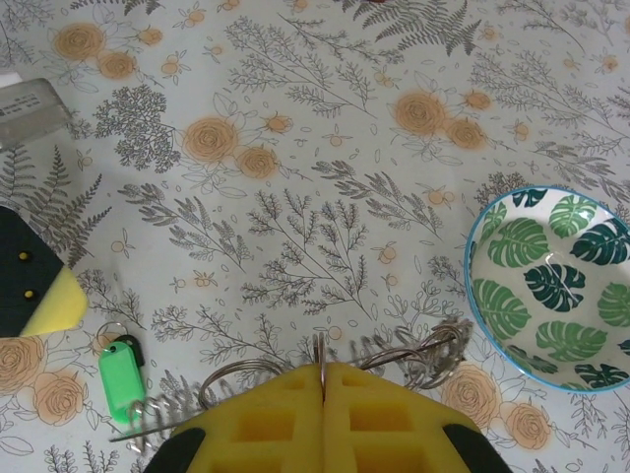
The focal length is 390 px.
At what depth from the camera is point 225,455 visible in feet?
0.19

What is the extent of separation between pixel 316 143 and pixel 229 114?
7.3 centimetres

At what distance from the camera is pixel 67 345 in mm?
240

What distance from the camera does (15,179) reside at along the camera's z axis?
27.3 cm

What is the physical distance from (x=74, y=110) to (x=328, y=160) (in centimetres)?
20.2

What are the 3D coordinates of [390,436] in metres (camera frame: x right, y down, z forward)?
(0.012, 0.032, 0.061)

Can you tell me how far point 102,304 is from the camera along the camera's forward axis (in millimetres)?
250

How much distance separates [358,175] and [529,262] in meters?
0.14

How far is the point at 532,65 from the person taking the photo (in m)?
0.35

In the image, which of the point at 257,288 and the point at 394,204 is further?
the point at 394,204

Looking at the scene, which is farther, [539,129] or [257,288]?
[539,129]

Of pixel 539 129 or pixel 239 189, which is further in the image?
pixel 539 129

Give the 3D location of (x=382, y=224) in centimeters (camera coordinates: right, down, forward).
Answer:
(4.8, -0.9, 28.6)

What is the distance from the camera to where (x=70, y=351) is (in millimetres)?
239

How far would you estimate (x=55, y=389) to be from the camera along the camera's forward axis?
231 mm

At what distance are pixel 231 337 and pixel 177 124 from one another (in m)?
0.17

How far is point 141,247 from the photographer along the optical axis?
26.5 cm

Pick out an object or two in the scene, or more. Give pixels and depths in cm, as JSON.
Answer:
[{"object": "leaf-patterned bowl", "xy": [551, 286], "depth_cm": 26.9}, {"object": "green key", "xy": [123, 370], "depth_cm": 23.2}]
